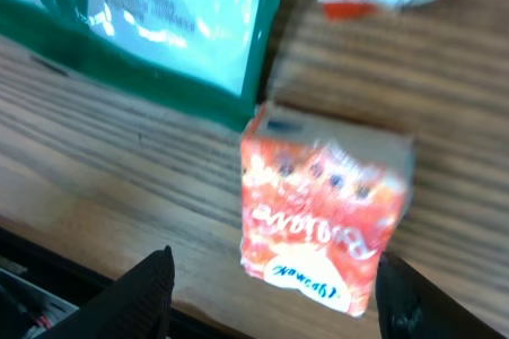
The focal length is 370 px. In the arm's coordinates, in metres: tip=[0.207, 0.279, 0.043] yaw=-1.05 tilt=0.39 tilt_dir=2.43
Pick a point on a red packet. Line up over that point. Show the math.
Red packet: at (326, 167)
Going straight down, the gripper lands at: (307, 197)
Gap right in the picture ≈ 0.005 m
Gap up in the picture ≈ 0.012 m
Picture right, in the arm's axes = (cos(yaw), sin(yaw)) = (cos(-1.05), sin(-1.05)) = (0.498, -0.867)
Picture up, in the arm's axes = (-sin(yaw), cos(yaw)) = (0.867, 0.498)
Move = gap right * picture right + gap up * picture up = 0.005 * (0.498, -0.867) + 0.012 * (0.867, 0.498) = (0.013, 0.002) m
Target = tip + move = (0.207, 0.279) + (0.013, 0.002) = (0.220, 0.281) m
Length of the move = sqrt(0.013^2 + 0.002^2) = 0.013 m
Lined up to begin with (within 0.02 m)? 0.013 < 0.02, so yes
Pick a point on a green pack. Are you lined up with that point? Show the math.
Green pack: at (143, 7)
Going straight down, the gripper lands at: (307, 197)
Gap right in the picture ≈ -0.061 m
Gap up in the picture ≈ 0.052 m
Picture right, in the arm's axes = (cos(yaw), sin(yaw)) = (cos(-1.05), sin(-1.05)) = (0.498, -0.867)
Picture up, in the arm's axes = (-sin(yaw), cos(yaw)) = (0.867, 0.498)
Move = gap right * picture right + gap up * picture up = -0.061 * (0.498, -0.867) + 0.052 * (0.867, 0.498) = (0.015, 0.079) m
Target = tip + move = (0.207, 0.279) + (0.015, 0.079) = (0.222, 0.358) m
Length of the move = sqrt(0.015^2 + 0.079^2) = 0.080 m
Lined up (within 0.02 m)? 0.080 >= 0.02, so no
